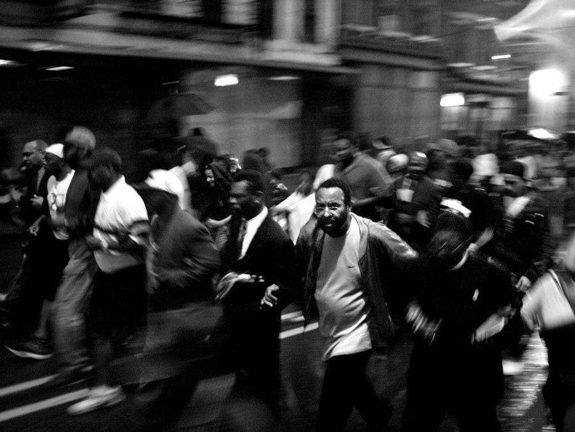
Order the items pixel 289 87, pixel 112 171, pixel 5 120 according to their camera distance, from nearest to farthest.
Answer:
pixel 112 171, pixel 5 120, pixel 289 87

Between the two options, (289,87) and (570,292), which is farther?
(289,87)

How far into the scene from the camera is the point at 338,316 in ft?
15.2

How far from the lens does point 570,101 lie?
19.8 meters

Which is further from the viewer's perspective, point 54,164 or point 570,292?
point 54,164

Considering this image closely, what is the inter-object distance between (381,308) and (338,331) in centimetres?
28

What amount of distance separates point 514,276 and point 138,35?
7.90m

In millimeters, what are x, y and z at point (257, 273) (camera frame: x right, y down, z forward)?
(-177, 345, 4774)

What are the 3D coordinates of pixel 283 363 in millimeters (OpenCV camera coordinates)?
(-37, 1260, 6826)

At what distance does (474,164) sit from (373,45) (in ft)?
23.2

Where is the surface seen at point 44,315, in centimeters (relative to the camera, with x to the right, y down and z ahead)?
(-215, 88, 711)

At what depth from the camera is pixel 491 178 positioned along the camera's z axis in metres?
8.62

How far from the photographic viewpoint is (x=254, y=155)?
27.3 feet

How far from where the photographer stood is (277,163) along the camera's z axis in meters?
16.0

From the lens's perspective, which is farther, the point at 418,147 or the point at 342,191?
the point at 418,147

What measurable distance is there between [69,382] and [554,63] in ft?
56.7

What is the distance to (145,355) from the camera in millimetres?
4412

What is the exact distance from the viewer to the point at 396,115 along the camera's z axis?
19.2m

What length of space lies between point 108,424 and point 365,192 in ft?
14.8

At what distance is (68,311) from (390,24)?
14.4 m

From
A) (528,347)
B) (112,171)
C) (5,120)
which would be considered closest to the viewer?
(112,171)

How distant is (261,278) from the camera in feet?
15.6

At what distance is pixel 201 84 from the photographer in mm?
13620
